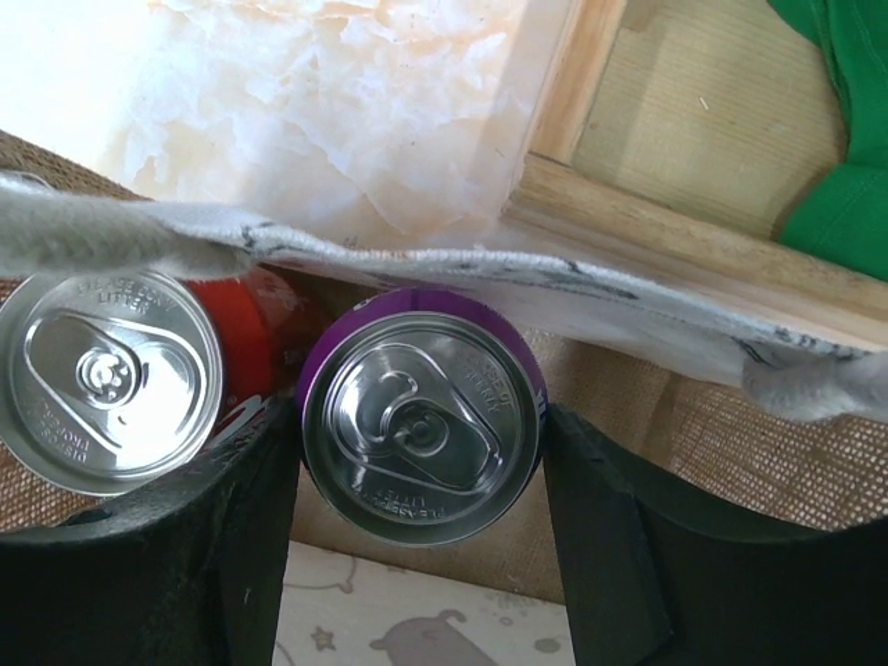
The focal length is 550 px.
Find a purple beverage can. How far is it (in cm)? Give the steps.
Location: (421, 391)
Endpoints: (421, 289), (421, 544)
Apparent size = 544 - 289 = 255 px
Real size ~ 5.9 cm
Depth = focal length * real size / apparent size = 550 * 5.9 / 255 = 12.7 cm
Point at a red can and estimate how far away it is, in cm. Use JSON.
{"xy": [136, 371], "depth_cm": 12.0}
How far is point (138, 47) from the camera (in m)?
0.229
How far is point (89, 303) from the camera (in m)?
0.117
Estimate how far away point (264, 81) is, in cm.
23.1
